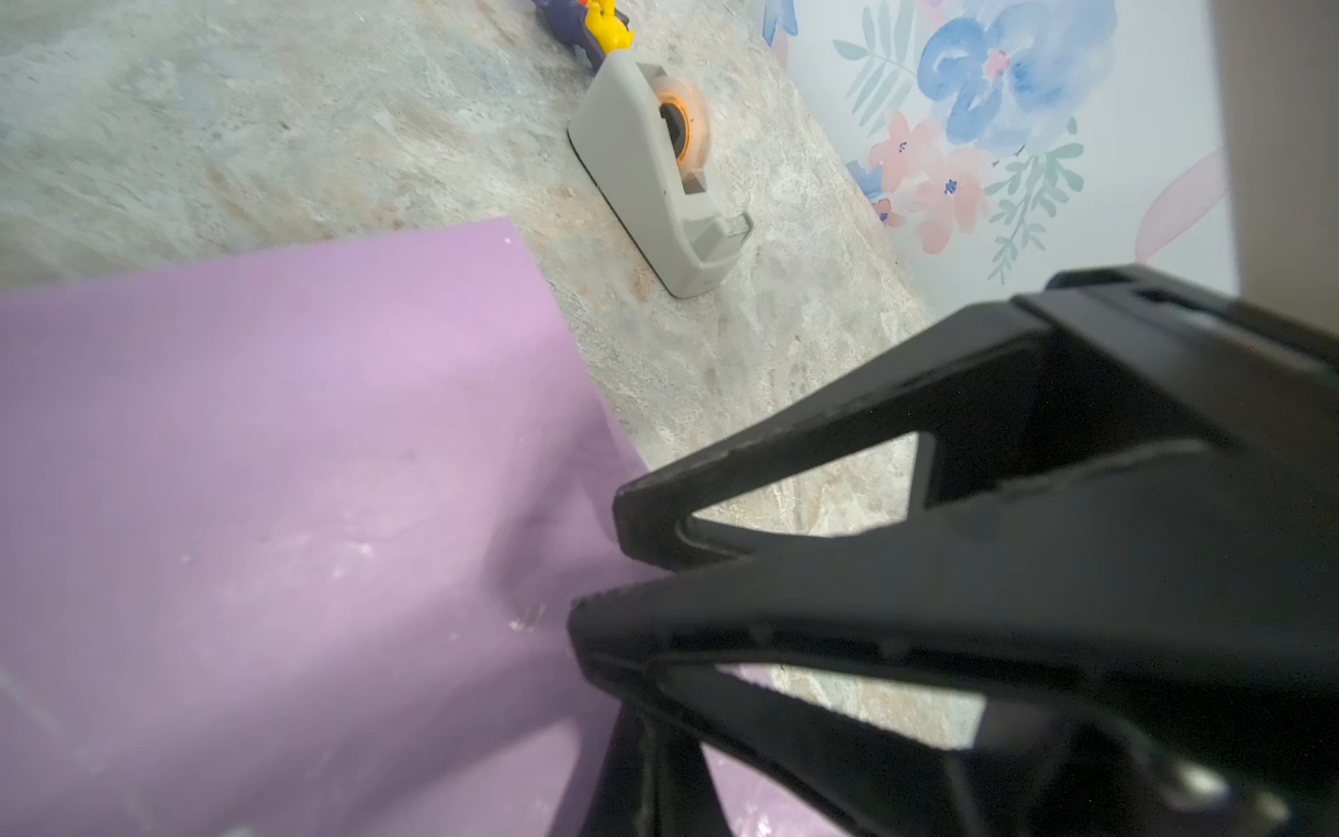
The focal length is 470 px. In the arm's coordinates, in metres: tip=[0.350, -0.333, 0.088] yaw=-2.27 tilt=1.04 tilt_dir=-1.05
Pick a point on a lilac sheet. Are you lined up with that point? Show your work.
Lilac sheet: at (318, 457)
Going straight down, the gripper lands at: (654, 700)
Offset right in the image ≈ -0.066 m
Offset up in the image ≈ 0.033 m
Image right, in the arm's axes = (cos(yaw), sin(yaw)) = (cos(-2.27), sin(-2.27)) = (-0.644, -0.765)
Image up, in the arm's axes = (-sin(yaw), cos(yaw)) = (0.765, -0.644)
Move = offset right * image right + offset up * image up = -0.066 * (-0.644, -0.765) + 0.033 * (0.765, -0.644) = (0.068, 0.029) m
Target = tip + move = (0.350, -0.333) + (0.068, 0.029) = (0.418, -0.304) m
Distance to move = sqrt(0.068^2 + 0.029^2) = 0.074 m
Lined up (within 0.02 m)? 0.074 >= 0.02, so no
